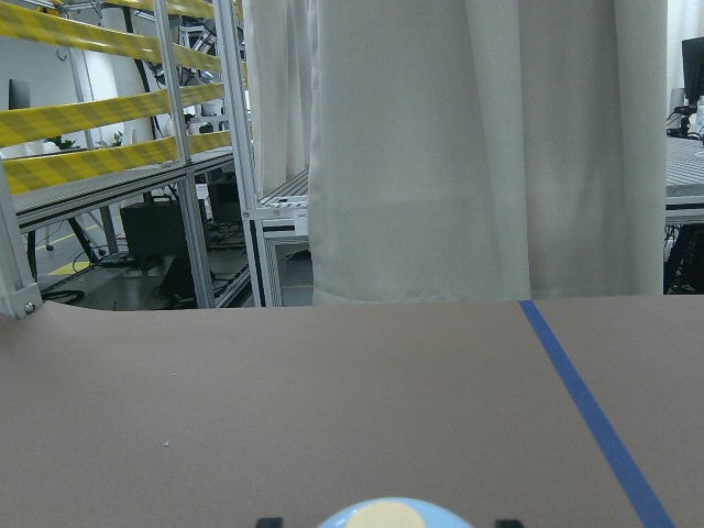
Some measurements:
distance the surface at column 35, row 382 and the surface at column 355, row 377
Answer in mm.
196 millimetres
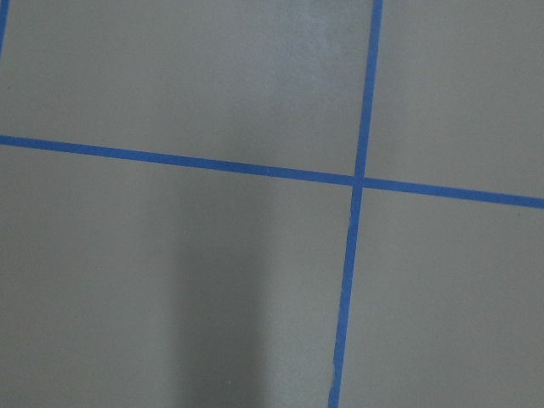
distance the surface at column 109, row 113 and the surface at column 24, row 25
Answer in mm.
137 millimetres
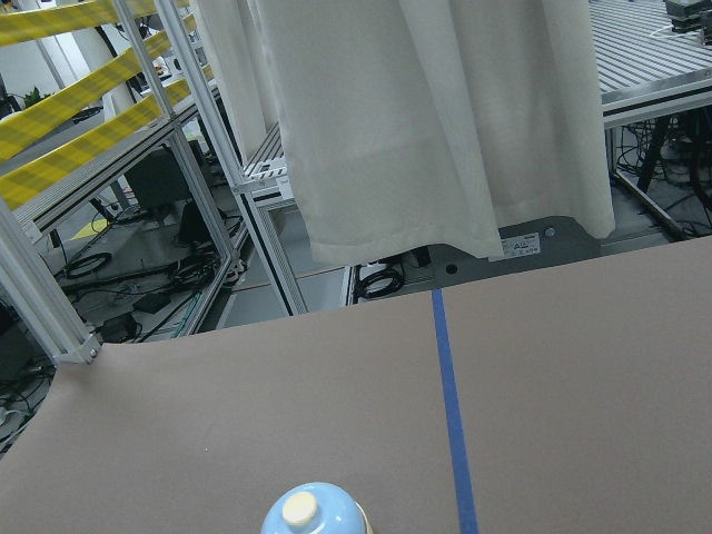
distance the surface at column 300, row 412 and the surface at column 274, row 368
Answer in mm.
70 millimetres
